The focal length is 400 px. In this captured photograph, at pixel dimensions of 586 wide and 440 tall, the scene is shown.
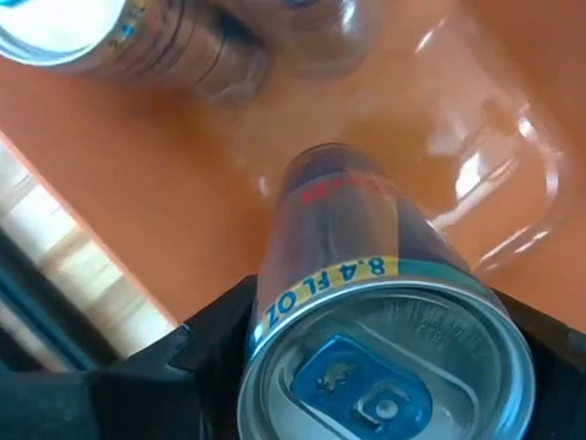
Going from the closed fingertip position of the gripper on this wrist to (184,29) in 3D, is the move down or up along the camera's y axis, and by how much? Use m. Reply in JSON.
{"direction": "up", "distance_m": 0.080}

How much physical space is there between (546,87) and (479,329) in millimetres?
171

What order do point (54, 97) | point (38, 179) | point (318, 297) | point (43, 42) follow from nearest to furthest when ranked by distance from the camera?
point (318, 297), point (43, 42), point (38, 179), point (54, 97)

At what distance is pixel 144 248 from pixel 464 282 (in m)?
0.116

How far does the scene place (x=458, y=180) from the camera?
0.714ft

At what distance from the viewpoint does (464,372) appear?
6.5 cm

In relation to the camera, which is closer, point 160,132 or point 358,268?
point 358,268

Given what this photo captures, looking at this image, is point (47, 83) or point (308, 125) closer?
point (47, 83)

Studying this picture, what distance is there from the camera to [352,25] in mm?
211

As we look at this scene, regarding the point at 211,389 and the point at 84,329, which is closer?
the point at 211,389

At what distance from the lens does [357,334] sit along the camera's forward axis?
6.4 centimetres

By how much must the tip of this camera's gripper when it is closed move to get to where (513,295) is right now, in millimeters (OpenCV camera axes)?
(98, 20, 92)

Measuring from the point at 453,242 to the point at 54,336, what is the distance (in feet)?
0.872

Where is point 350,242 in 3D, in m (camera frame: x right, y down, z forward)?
(0.011, 0.004, 0.072)

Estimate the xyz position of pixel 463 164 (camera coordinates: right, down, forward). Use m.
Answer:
(0.096, -0.031, 0.215)

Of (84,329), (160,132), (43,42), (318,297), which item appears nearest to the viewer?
(318,297)

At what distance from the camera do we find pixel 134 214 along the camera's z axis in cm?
15.3

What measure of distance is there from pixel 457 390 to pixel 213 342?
43mm

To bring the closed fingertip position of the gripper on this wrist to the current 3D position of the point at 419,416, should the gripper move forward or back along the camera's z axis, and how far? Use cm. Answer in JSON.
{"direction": "back", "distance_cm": 4.3}

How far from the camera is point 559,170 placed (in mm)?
205

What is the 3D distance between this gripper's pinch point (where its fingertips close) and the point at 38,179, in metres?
0.107

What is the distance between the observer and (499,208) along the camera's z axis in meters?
0.216

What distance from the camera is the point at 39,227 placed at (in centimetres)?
27.6

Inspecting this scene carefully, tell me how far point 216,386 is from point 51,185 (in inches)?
3.94

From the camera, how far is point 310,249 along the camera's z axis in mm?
75

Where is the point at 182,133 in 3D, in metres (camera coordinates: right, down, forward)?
(-0.060, -0.047, 0.224)

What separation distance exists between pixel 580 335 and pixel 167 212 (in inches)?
5.89
